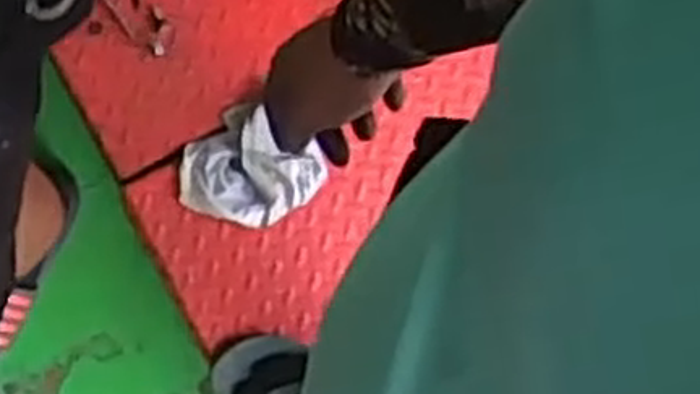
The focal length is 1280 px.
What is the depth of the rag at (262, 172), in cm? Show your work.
Opposite edges: (200, 137), (299, 209)
True span ~ 13.4 cm
Span in pixels = sqrt((299 - 200)**2 + (209 - 137)**2) = 122 px
Distance from the camera = focal length * true span / span in pixels = 1280 * 13.4 / 122 = 140.6 cm
